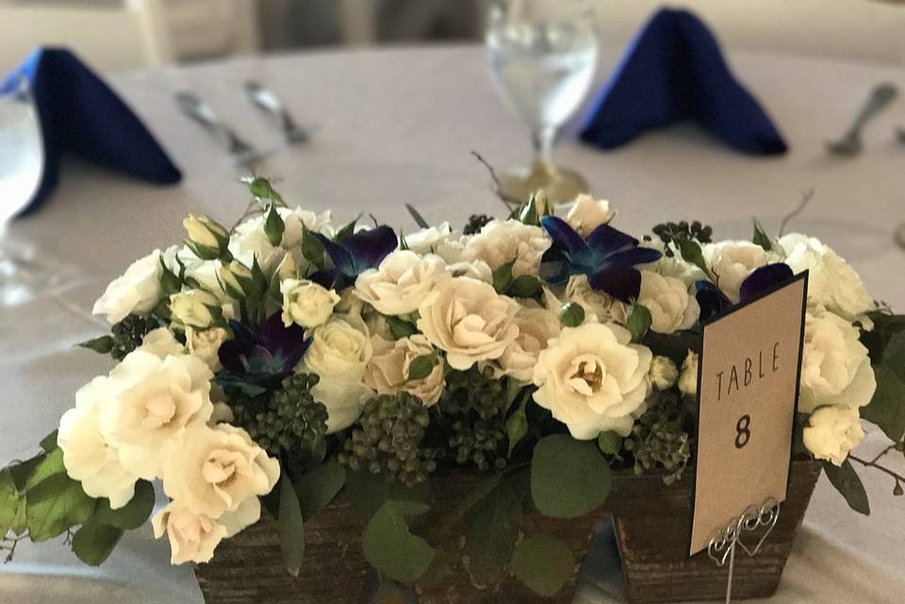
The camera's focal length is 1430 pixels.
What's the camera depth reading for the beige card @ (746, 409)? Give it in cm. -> Somewhere near 77.9cm.
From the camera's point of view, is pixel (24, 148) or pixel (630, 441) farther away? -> Probably pixel (24, 148).
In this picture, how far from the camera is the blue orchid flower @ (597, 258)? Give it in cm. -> It's roughly 79.7cm from the lens.
